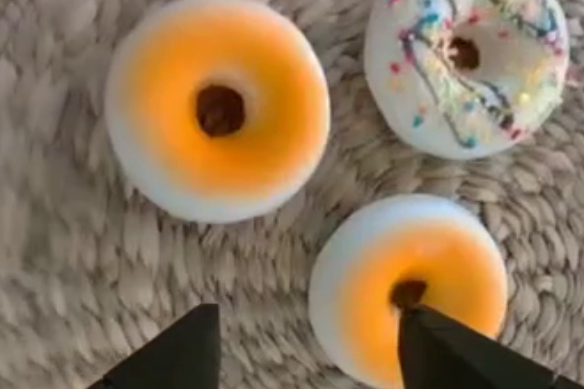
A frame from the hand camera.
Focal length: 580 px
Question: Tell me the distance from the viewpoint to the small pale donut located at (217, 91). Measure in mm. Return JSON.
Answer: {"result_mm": 125}

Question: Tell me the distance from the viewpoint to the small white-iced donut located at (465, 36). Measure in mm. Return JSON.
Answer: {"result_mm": 132}

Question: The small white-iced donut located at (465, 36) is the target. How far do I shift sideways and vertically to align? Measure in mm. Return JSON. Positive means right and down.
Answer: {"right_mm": 35, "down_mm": -52}

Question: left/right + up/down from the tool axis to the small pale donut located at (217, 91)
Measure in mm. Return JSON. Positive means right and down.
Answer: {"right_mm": -21, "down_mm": -41}

